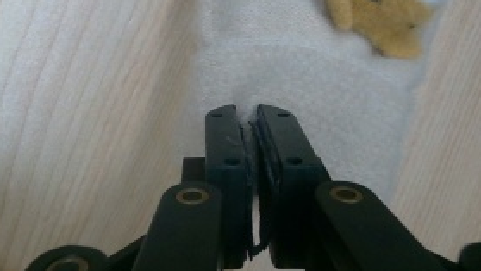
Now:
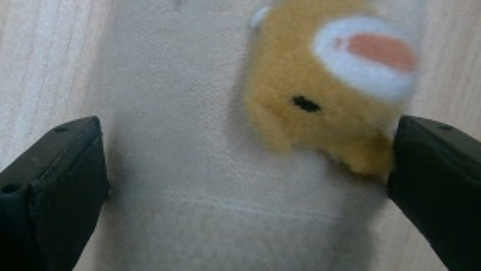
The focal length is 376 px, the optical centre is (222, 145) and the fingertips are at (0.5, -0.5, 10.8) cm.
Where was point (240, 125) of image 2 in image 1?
[321, 2]
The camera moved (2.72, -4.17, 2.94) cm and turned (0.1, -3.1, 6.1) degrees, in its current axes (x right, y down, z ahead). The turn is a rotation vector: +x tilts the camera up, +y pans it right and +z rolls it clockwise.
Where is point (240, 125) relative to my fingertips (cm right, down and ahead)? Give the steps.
Match in image 1: (321, 2)
Lens distortion: small
Without the rotation = (321, 2) rotated by (-0.1, 3.1, -6.1) degrees = (327, -10)
Parallax in y = -10 − 125 = -135 px
Pixels from centre = -10 − 145 = -155 px
Depth = (focal length × move down − pixels from centre × move ahead) ÷ parallax = (376 × (-4.17) − (-155) × 2.94) ÷ (-135) = (-1567.92 − (-455.7)) ÷ (-135) = -1112.22 ÷ (-135) = 8.2 cm
Right of the camera = (x − centre x) × depth ÷ focal length = (240 − 222) × 8.2 ÷ 376 = 0.4 cm
Down from the camera = (y − centre y) × depth ÷ focal length = (125 − 145) × 8.2 ÷ 376 = -0.4 cm
From the fingertips = (right, down, depth) − fingertips = (0.4, -0.4, 8.2) − (0.5, -0.5, 10.8) = (-0.1, 0.1, -2.6) cm
Would closing now pinch that exact spot? yes
